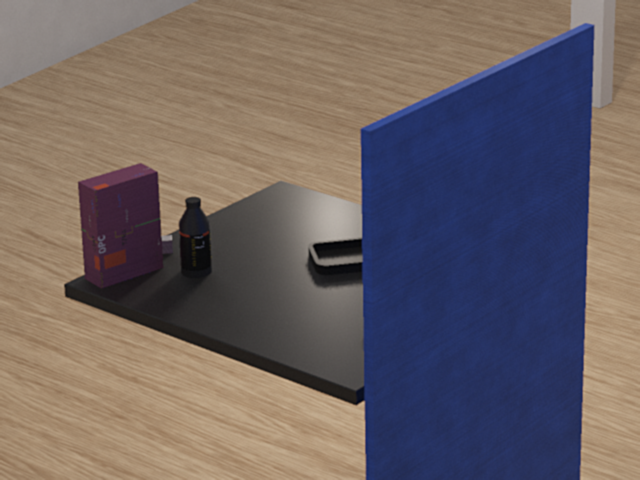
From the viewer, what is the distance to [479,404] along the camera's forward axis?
404.2cm

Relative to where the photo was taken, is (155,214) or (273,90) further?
(273,90)

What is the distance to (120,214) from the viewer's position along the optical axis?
4.171 m

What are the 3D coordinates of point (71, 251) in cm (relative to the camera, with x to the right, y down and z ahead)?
(-70.8, 3.3, 627.7)

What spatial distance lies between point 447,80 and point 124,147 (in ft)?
3.912

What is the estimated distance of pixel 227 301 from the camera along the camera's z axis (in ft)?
13.572

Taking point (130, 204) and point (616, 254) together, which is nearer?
point (130, 204)

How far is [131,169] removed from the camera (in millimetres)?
4207

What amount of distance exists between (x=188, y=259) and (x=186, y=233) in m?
0.054

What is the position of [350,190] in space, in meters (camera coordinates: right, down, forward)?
(0.092, -0.149, 6.639)

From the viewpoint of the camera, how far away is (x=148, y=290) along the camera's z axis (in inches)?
164.87

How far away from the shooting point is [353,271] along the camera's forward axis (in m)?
4.240

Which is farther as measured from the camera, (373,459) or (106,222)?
(106,222)

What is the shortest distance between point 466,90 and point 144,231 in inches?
31.02

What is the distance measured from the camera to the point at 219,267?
168.33 inches

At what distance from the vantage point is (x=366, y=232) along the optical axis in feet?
11.958

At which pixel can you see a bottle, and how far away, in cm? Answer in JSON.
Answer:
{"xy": [195, 240], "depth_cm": 420.1}

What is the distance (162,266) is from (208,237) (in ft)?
0.404
